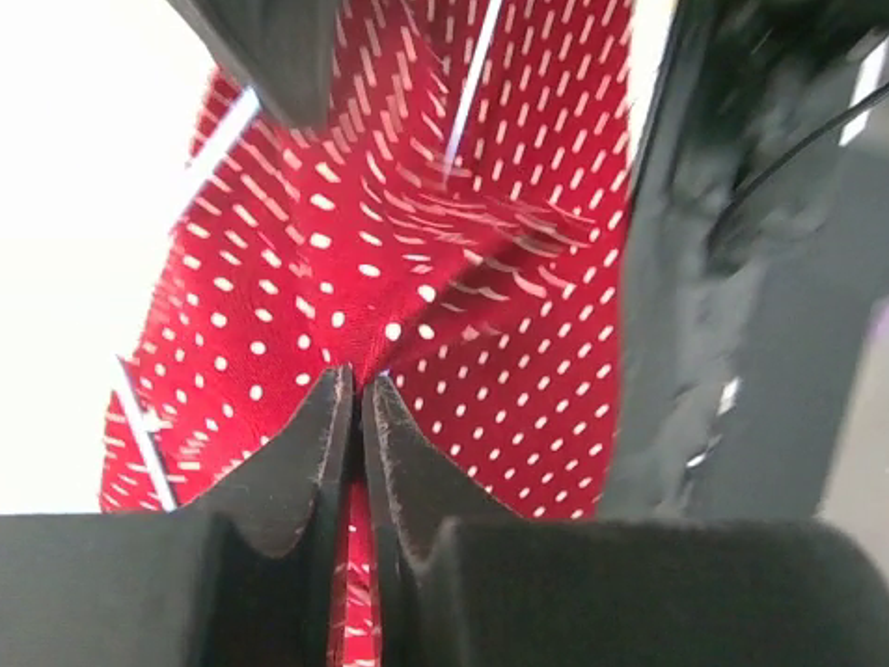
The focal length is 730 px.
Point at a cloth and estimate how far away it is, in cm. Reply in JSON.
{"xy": [330, 248], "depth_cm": 31.5}
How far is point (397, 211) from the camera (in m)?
0.318
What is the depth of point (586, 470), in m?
0.324
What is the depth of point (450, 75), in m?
0.322
